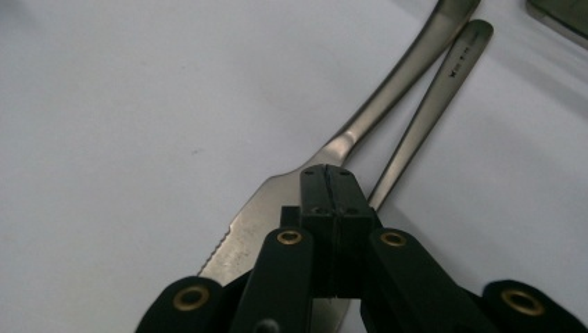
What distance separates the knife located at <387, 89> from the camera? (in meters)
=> Roughly 0.134 m.
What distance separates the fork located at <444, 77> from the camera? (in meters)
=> Roughly 0.132 m.
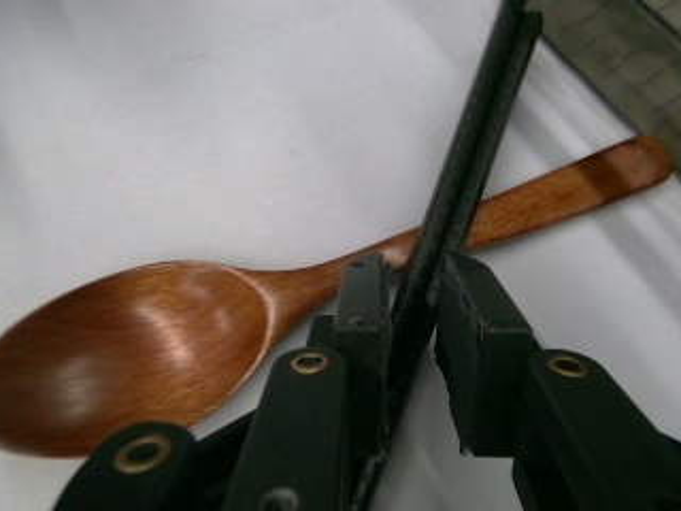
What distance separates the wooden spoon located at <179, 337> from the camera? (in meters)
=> Roughly 0.114 m.
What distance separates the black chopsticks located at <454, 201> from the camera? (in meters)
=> Roughly 0.098 m.
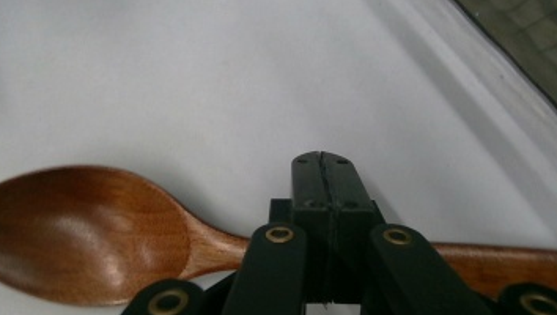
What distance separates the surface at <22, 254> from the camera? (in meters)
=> Roughly 0.086 m.
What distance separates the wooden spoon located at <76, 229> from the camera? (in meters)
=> Roughly 0.089 m.
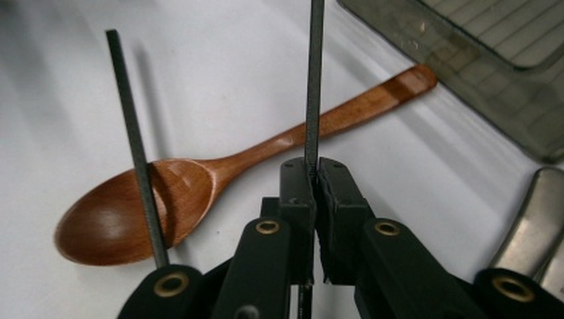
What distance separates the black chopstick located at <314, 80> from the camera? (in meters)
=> Roughly 0.100 m.
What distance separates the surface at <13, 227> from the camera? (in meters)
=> Roughly 0.142 m.
